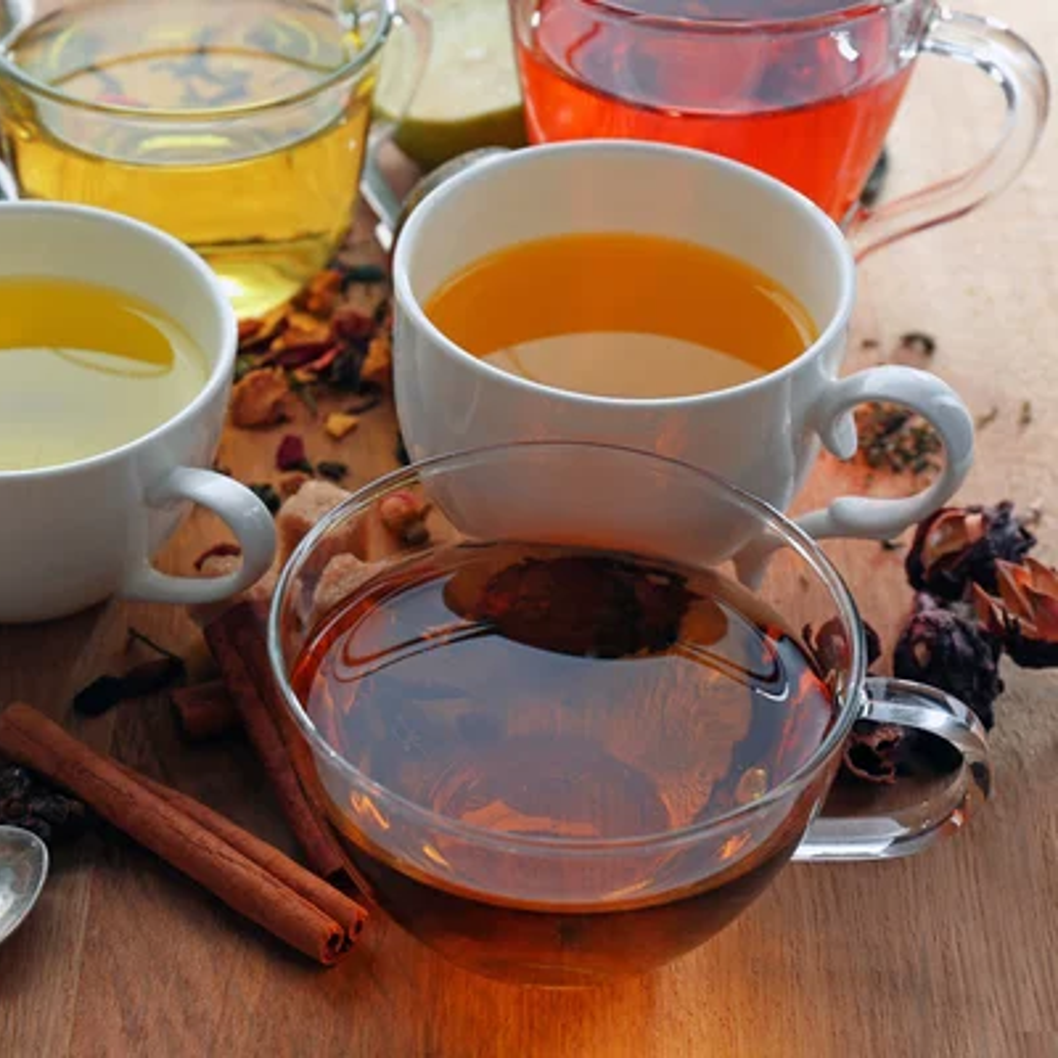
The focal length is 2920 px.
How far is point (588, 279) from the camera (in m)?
0.579
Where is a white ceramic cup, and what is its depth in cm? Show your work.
Location: (665, 427)
Endpoints: (400, 236), (972, 443)
Span in pixels = sqrt((972 - 400)**2 + (443 - 236)**2) = 608 px
Physical span ~ 11.6 cm
Distance = focal length * physical span / span in pixels = 2920 * 11.6 / 608 = 55.7 cm
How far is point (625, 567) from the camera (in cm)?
52.7
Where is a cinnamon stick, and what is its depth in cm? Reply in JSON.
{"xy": [167, 831], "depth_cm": 53.2}
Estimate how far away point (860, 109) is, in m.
0.604
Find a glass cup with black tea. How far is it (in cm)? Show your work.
Location: (593, 707)
Endpoints: (271, 649), (985, 781)
Span in pixels = sqrt((985 - 271)**2 + (781 - 649)**2) = 726 px
Physical span ~ 12.5 cm
Distance = focal length * physical span / span in pixels = 2920 * 12.5 / 726 = 50.3 cm
